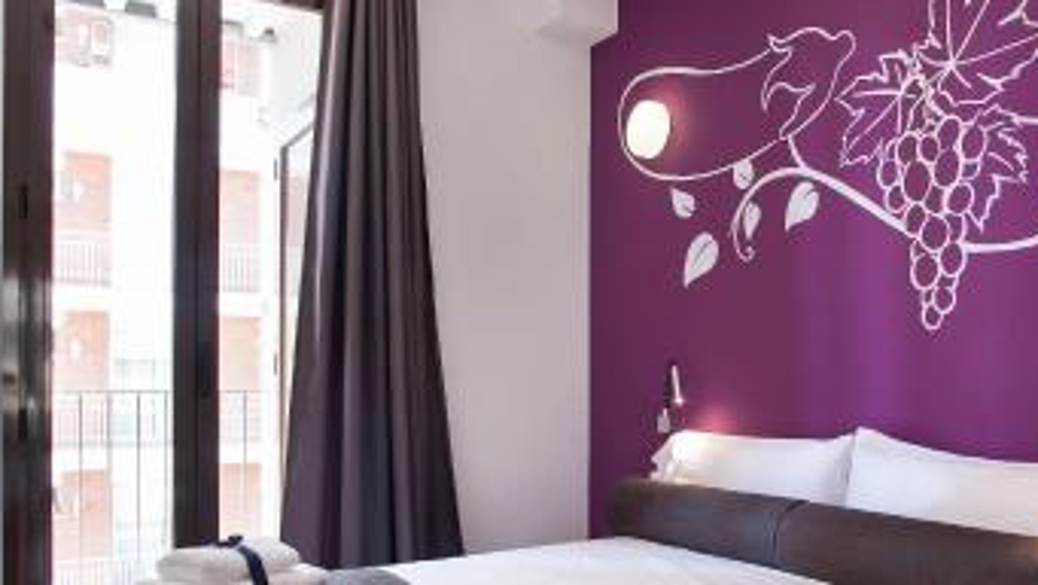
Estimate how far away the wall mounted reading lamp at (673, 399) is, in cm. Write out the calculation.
Edges: (677, 362), (663, 437)
Physical size ≈ 30.1 cm
Size in the image = √((677 − 663)² + (437 − 362)²) = 76 px
Focal length ≈ 890 px
Distance = focal length × physical size / size in the image = 890 × 30.1 / 76 = 352.5 cm
